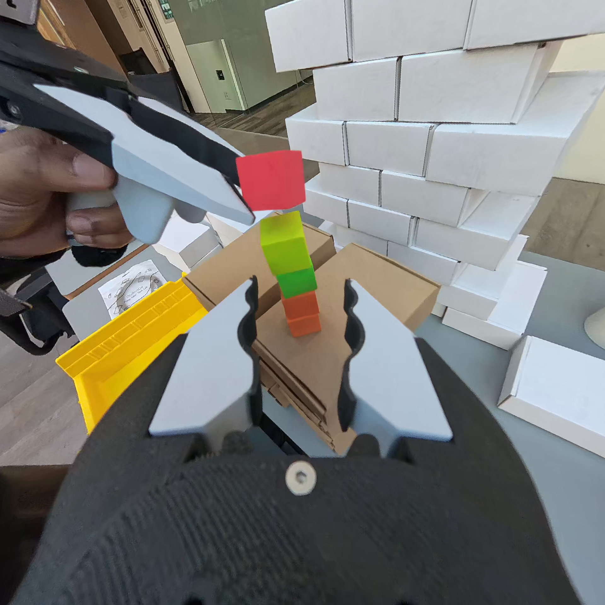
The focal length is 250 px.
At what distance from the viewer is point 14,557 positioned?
8.33 inches

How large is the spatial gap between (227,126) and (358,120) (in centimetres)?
452.9

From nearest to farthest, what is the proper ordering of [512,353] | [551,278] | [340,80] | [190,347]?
[190,347] < [340,80] < [512,353] < [551,278]

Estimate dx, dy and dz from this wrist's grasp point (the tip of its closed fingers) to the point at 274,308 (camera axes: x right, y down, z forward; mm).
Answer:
(-27, 20, 91)

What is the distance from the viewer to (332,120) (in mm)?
324

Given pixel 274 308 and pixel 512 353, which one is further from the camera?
pixel 512 353

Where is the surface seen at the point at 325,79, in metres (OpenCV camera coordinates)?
(0.026, -0.259, 0.294)

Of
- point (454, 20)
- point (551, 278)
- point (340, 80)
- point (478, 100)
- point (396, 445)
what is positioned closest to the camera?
point (396, 445)

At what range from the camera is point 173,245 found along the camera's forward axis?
0.614 metres

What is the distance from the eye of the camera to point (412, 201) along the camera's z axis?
0.324 metres

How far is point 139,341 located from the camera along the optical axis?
0.555 meters

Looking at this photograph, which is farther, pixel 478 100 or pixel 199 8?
pixel 199 8

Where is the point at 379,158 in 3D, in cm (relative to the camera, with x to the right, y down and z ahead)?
(9.6, -17.9, 31.7)

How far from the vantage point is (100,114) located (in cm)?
11.4

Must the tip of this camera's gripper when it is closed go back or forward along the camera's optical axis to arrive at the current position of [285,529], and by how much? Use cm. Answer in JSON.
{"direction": "back", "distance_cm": 10.9}

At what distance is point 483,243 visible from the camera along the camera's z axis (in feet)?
1.002

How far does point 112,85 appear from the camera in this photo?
0.469ft

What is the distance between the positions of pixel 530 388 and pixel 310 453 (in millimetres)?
316

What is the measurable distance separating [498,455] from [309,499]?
4.4 centimetres

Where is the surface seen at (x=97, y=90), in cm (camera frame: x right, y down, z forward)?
(-11.2, -11.5, 13.8)

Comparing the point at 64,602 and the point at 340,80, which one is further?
the point at 340,80

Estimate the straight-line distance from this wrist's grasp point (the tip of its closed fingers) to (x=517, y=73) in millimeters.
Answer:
244

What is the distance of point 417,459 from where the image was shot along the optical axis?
5.7 centimetres

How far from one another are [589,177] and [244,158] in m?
2.557

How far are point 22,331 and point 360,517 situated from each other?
1499 millimetres

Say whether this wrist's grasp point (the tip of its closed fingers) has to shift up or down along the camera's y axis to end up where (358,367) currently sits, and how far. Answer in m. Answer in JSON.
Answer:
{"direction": "down", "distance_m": 0.035}

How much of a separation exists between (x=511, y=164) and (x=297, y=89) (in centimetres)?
550.3
